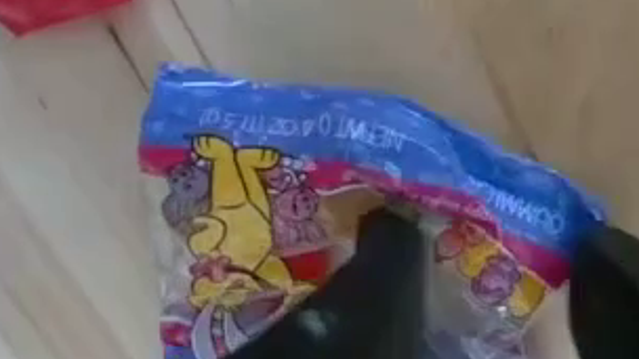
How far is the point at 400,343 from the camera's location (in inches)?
2.95

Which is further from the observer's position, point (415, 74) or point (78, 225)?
point (78, 225)

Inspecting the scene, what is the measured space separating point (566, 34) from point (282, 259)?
0.05 metres

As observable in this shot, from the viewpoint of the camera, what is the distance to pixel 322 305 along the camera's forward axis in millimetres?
76

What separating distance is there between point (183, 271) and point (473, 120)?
0.158 ft

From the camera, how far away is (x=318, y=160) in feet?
0.30

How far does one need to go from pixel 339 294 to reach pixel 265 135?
0.03 meters

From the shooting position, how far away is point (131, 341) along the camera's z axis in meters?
0.14

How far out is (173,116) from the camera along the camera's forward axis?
9.7 cm

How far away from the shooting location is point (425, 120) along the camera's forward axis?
0.298 ft

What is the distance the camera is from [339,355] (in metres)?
0.07

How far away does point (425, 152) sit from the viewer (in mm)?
88

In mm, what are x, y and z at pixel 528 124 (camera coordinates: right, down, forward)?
(30, -8, 96)

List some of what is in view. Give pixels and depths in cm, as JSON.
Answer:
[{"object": "purple multicolour packet", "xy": [297, 208], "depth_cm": 9.7}]

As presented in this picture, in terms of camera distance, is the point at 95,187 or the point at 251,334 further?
the point at 95,187

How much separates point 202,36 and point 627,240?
0.07 metres

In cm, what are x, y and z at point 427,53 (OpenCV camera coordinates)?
(1.6, -1.8, 9.7)
